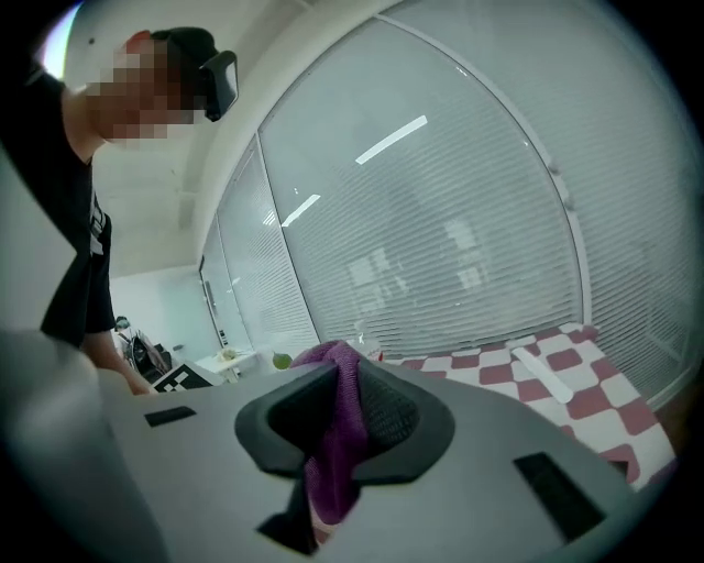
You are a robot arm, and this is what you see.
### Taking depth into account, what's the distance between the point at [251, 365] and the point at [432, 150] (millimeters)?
2409mm.

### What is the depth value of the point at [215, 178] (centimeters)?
134.0cm.

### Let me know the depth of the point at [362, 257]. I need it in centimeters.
65.0cm.

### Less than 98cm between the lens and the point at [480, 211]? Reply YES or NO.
YES.

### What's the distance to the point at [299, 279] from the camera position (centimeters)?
88.1cm.

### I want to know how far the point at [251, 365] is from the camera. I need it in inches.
66.1in.

